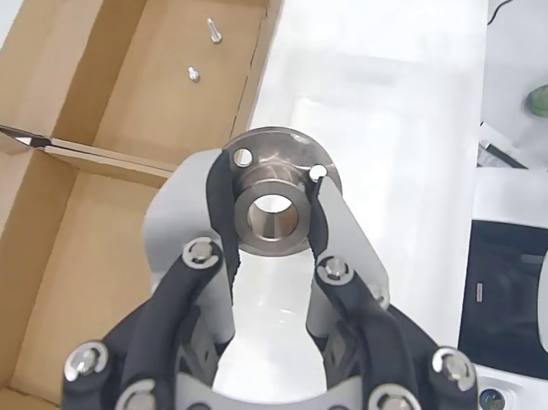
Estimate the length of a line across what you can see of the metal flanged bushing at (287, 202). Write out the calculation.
Actual size ≈ 5.2 cm
Edges: (279, 127), (293, 253)
Size in pixels = sqrt((293 - 279)^2 + (253 - 127)^2) = 127 px
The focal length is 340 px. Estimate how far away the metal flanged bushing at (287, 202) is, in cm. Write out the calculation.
Depth = focal length * actual size / size in pixels = 340 * 5.2 / 127 = 13.9 cm
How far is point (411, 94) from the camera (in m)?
0.43
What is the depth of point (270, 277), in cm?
39.7
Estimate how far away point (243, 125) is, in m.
0.41
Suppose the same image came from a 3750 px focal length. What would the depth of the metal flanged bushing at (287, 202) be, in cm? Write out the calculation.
Depth = focal length * actual size / size in pixels = 3750 * 5.2 / 127 = 153.5 cm
